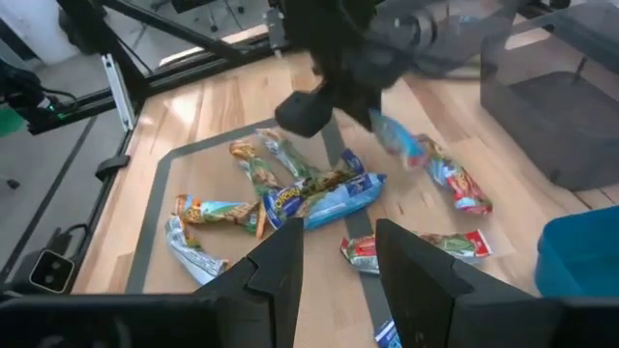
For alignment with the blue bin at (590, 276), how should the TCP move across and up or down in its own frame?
Move 8.5 inches right and 4.3 inches down.
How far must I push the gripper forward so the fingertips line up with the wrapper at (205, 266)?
7.2 inches more.
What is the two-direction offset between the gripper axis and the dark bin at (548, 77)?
Move the gripper 11.8 inches right and 1.3 inches up.
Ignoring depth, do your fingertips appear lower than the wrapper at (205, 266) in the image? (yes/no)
No.
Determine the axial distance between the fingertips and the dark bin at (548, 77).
Roughly 13.0 inches ahead of the tips.
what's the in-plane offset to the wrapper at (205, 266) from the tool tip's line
Jog 4.8 inches left and 5.9 inches down.
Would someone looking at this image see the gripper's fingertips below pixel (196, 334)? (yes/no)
No.
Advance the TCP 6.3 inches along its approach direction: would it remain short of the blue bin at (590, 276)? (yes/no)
no
